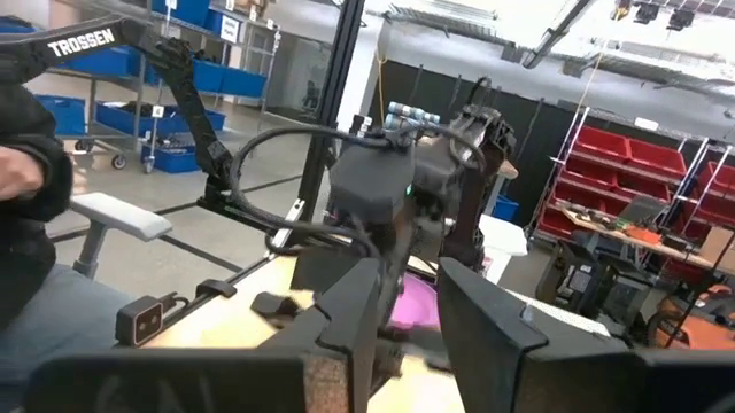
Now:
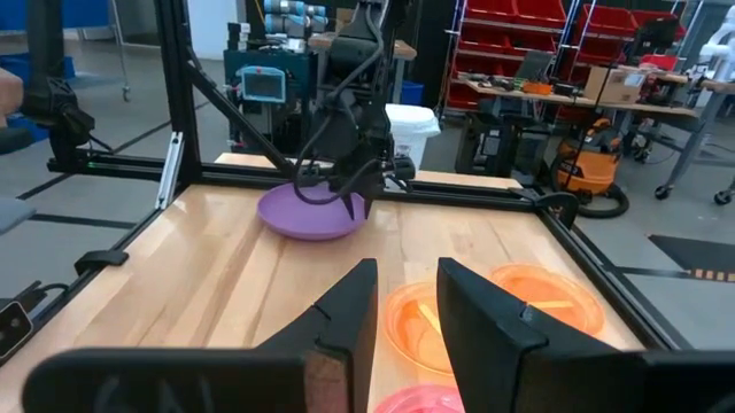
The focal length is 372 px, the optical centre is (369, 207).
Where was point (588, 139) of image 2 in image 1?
[700, 303]
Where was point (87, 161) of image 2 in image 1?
[225, 204]
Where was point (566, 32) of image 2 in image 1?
[685, 185]
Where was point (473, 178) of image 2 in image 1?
[553, 309]
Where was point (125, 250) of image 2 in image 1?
[235, 286]
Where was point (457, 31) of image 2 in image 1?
[562, 161]
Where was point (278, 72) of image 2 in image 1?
hidden
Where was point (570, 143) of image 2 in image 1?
[675, 302]
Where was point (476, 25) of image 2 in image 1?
[583, 159]
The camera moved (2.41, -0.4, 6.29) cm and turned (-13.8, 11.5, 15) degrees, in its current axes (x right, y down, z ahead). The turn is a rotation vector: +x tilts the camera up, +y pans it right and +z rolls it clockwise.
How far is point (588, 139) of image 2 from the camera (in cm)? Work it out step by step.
Same point in image 1: (700, 303)
Lens distortion: small
Without the rotation = (700, 303) rotated by (13.8, -11.5, -15) degrees = (585, 139)
Disparity in x = 585 - 588 = -3 px, too small to triangulate
Depth: about 257.4 cm
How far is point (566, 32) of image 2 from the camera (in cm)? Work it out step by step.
Same point in image 1: (685, 185)
Lens distortion: small
Without the rotation = (685, 185) rotated by (13.8, -11.5, -15) degrees = (564, 34)
Disparity in x = 564 - 566 = -2 px, too small to triangulate
Depth: about 348.5 cm
